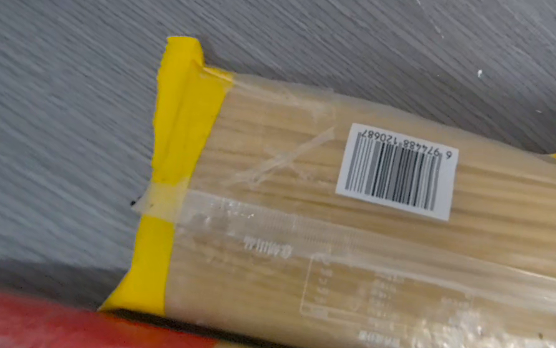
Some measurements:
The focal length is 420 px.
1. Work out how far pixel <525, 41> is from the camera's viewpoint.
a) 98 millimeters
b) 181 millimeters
b
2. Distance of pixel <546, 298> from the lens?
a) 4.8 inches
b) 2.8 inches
a
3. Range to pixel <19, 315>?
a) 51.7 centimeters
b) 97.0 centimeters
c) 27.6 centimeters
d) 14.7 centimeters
d
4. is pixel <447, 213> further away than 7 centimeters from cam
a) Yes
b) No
a
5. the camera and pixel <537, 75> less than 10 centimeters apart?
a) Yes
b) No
b
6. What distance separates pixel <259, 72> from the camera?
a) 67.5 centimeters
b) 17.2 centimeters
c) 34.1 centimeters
b
